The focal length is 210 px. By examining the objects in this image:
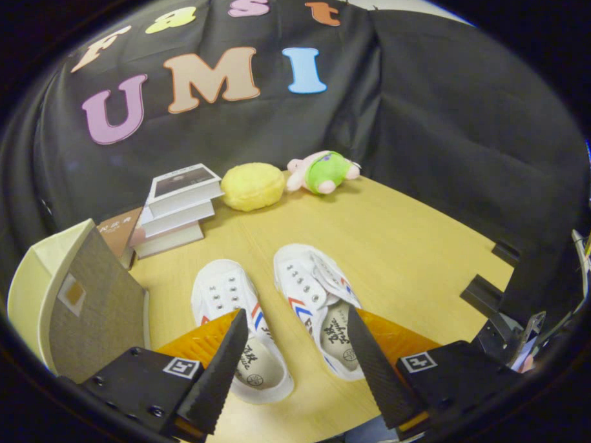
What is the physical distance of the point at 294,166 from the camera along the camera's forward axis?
688 mm

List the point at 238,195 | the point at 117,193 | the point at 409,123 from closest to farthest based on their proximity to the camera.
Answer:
the point at 238,195
the point at 117,193
the point at 409,123

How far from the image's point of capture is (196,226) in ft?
1.366

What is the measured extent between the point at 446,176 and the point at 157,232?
3.520 ft

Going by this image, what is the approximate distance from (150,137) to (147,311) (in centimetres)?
72.2

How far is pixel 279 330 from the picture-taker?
0.230m

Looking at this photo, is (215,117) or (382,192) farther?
(215,117)

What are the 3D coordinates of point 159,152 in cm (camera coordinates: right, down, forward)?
(-52.4, -31.6, 66.2)

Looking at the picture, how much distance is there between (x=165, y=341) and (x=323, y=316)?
22.8cm

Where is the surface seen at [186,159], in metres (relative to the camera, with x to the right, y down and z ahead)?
(-0.428, -0.288, 0.732)

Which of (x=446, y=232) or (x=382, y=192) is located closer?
(x=446, y=232)

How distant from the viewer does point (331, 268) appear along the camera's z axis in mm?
257

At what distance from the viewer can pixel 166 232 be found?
0.390 meters

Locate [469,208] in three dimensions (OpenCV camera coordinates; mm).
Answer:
(761, -79, 701)

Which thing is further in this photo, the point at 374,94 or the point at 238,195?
the point at 374,94

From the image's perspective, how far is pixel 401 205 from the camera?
46.3 centimetres

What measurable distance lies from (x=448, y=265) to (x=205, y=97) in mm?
946

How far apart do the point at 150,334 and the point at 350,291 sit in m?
0.297

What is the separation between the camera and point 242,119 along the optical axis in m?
0.748

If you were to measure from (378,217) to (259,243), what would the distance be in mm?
255

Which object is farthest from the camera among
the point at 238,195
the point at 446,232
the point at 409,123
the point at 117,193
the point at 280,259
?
the point at 409,123

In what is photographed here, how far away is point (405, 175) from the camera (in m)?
0.962

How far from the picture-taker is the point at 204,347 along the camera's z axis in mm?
85
